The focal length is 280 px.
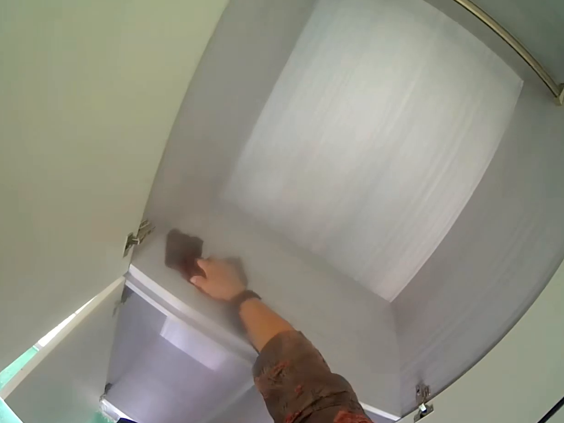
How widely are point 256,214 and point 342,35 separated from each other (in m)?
0.707

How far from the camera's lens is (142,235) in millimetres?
534

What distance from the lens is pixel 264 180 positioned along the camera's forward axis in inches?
39.37

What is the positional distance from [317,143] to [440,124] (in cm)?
44.6

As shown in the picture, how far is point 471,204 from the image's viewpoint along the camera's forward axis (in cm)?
88.0

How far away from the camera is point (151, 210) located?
957 millimetres

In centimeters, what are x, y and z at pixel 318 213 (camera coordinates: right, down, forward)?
(12.9, 0.8, 99.2)

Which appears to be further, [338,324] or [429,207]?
[338,324]

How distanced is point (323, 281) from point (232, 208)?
0.450m

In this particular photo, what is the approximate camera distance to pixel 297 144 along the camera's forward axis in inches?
36.74

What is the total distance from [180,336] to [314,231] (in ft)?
3.433

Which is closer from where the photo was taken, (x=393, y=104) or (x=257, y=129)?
(x=393, y=104)

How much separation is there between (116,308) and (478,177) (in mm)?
1224

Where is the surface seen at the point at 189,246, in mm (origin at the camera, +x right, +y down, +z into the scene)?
(-236, 92, 694)

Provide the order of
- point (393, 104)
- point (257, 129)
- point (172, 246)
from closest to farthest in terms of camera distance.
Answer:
point (172, 246) → point (393, 104) → point (257, 129)

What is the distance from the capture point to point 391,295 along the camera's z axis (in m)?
1.027

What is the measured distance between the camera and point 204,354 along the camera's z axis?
1.473 meters

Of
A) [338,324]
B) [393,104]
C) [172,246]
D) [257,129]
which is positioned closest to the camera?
[172,246]

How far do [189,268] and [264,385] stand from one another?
1.166 ft

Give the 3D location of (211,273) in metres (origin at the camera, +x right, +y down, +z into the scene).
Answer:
(-0.154, 0.140, 0.606)

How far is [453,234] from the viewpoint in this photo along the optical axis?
0.924m

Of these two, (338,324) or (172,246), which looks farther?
(338,324)

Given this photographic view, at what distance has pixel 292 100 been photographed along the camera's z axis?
89.6cm
